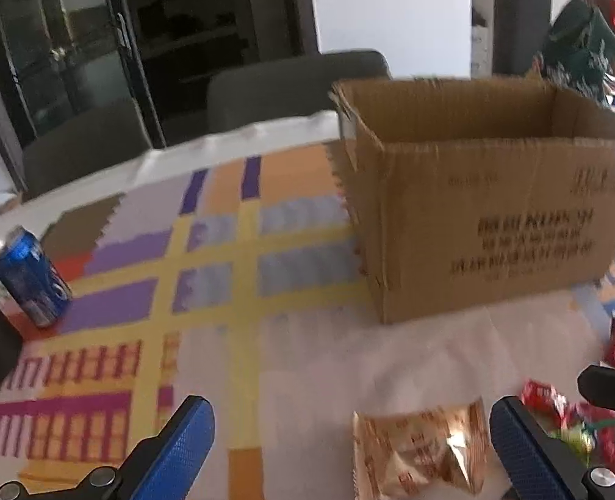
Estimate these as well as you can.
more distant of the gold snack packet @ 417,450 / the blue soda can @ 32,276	the blue soda can
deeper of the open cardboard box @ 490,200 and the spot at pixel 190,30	the spot at pixel 190,30
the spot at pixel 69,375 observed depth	30.0 cm
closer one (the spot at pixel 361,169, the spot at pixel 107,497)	the spot at pixel 107,497
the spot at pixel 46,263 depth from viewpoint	34.5 cm
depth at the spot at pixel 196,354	29.6 cm
